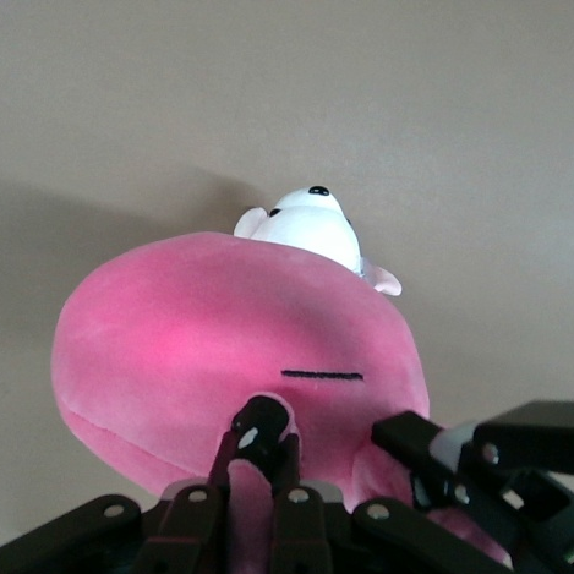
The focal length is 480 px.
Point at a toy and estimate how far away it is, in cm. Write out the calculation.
Pixel: (225, 355)
Endpoints: (51, 354), (424, 380)
Size in the image = √((424 - 51)² + (380 - 354)²) = 374 px
Physical size ≈ 16.0 cm
Depth = focal length × physical size / size in the image = 480 × 16.0 / 374 = 20.5 cm
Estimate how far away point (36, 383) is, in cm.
48.0
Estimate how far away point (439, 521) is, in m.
0.17
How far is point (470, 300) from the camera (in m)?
0.61
